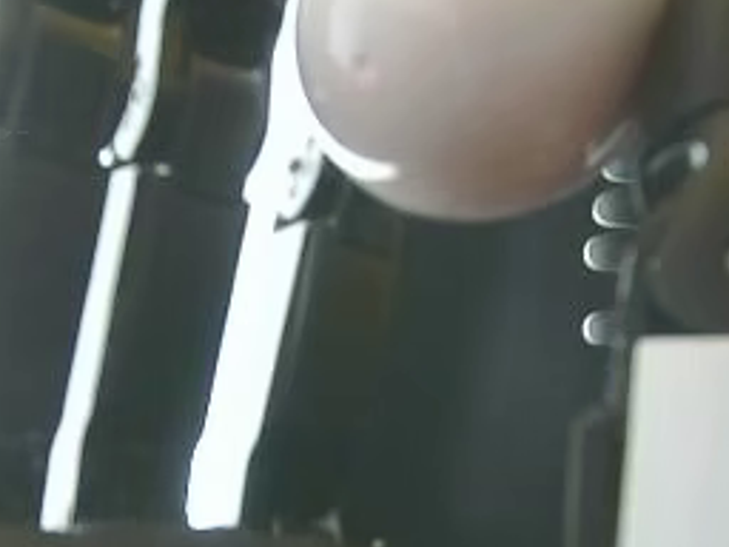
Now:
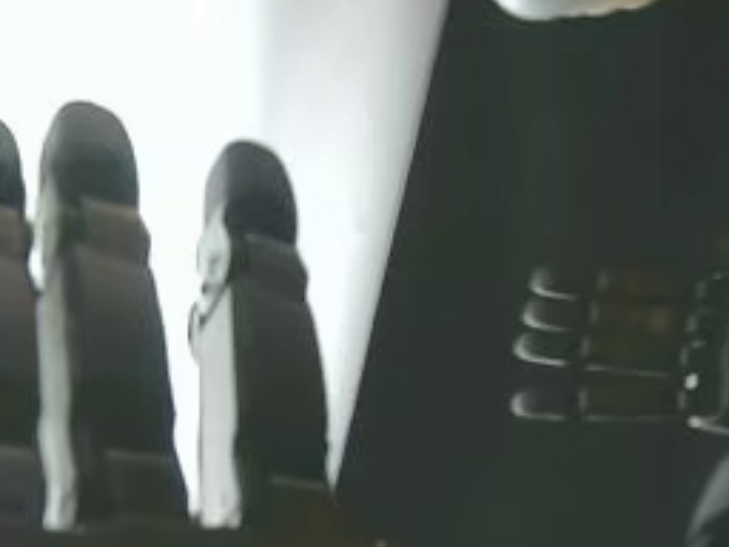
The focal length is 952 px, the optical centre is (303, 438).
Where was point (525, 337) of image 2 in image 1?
[595, 240]
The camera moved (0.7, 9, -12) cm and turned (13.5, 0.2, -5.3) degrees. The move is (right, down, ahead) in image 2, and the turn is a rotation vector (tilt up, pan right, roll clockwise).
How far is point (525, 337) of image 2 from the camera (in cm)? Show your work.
In image 1: (595, 240)
Lens distortion: small
Without the rotation = (595, 240) rotated by (-13.5, -0.2, 5.3) degrees = (593, 494)
Disparity in y = 494 - 337 = 157 px
Pixels from centre = 494 - 438 = 56 px
Depth = (focal length × move down - pixels from centre × move ahead) / disparity = (952 × 9 - 56 × (-12)) / 157 = (8568 - (-672)) / 157 = 9240 / 157 = 58.9 cm
